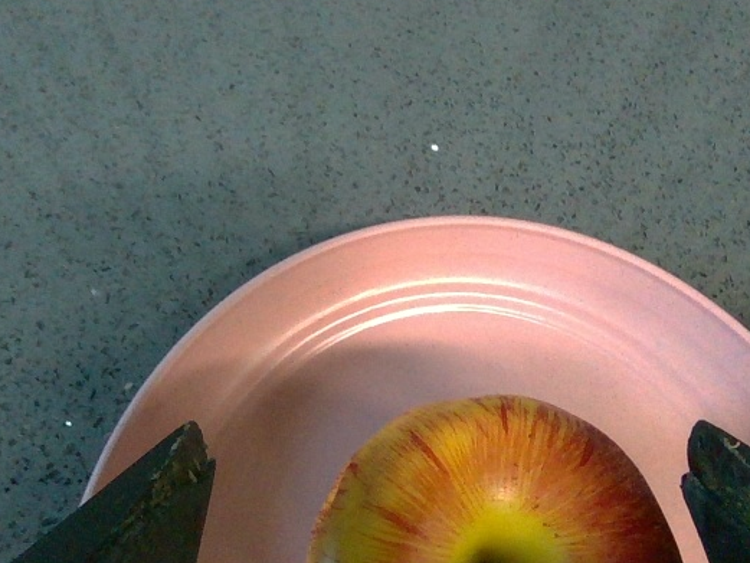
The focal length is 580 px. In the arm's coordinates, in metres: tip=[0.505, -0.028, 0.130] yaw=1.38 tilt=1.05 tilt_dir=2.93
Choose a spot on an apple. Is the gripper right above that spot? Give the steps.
Apple: pixel (501, 530)
Spot straight below the gripper: (432, 439)
Gap right in the picture ≈ 0.011 m
Gap up in the picture ≈ -0.016 m
Picture right, in the arm's axes = (cos(yaw), sin(yaw)) = (cos(1.38), sin(1.38)) = (0.190, 0.982)
Picture up, in the arm's axes = (-sin(yaw), cos(yaw)) = (-0.982, 0.190)
Move = gap right · picture right + gap up · picture up = 0.011 · (0.190, 0.982) + (-0.016) · (-0.982, 0.190) = (0.018, 0.008) m
Goal = tip + move = (0.505, -0.028) + (0.018, 0.008) = (0.523, -0.020) m
Distance to move = √(0.018² + 0.008²) = 0.01970 m
Lined up (within 0.02 m)? 0.01970 < 0.02, so yes
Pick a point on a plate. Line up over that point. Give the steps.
Plate: pixel (399, 301)
Spot straight below the gripper: (432, 439)
Gap right in the picture ≈ -0.002 m
Gap up in the picture ≈ 0.060 m
Picture right, in the arm's axes = (cos(yaw), sin(yaw)) = (cos(1.38), sin(1.38)) = (0.190, 0.982)
Picture up, in the arm's axes = (-sin(yaw), cos(yaw)) = (-0.982, 0.190)
Move = gap right · picture right + gap up · picture up = -0.002 · (0.190, 0.982) + 0.060 · (-0.982, 0.190) = (-0.059, 0.009) m
Goal = tip + move = (0.505, -0.028) + (-0.059, 0.009) = (0.446, -0.019) m
Distance to move = √((-0.059)² + 0.009²) = 0.060 m
Lined up to begin with (within 0.02 m)? 0.060 ≥ 0.02, so no
